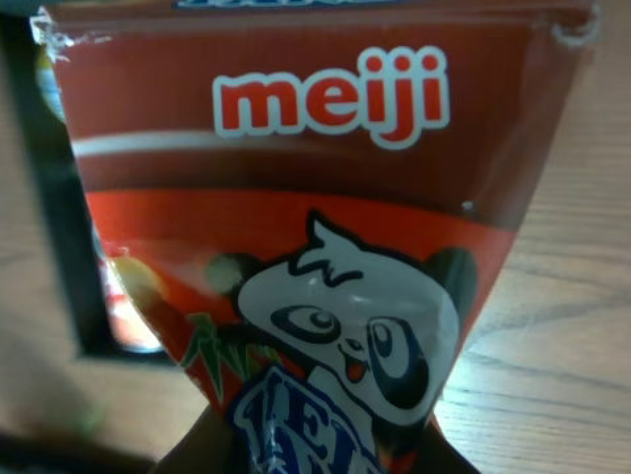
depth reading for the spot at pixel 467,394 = 28.1 cm
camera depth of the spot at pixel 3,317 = 35.4 cm
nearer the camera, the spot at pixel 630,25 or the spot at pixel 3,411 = the spot at pixel 630,25
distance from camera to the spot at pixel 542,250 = 24.0 cm
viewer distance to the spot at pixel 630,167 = 21.6 cm
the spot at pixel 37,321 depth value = 34.7 cm
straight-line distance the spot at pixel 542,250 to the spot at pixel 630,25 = 11.6 cm
